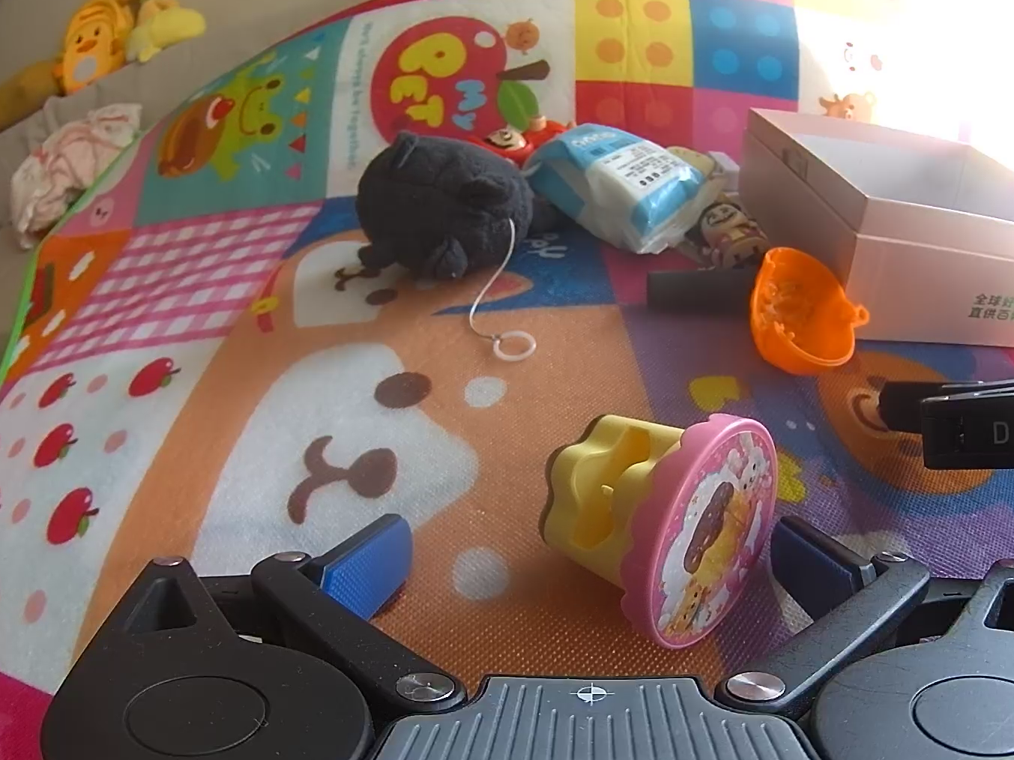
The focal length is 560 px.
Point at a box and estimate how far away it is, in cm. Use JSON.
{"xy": [952, 250], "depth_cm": 21.1}
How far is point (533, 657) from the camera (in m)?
0.13
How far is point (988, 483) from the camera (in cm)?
16.8
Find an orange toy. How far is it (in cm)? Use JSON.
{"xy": [802, 314], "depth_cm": 22.1}
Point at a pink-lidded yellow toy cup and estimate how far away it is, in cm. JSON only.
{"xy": [664, 510], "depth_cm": 10.4}
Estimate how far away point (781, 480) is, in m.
0.17
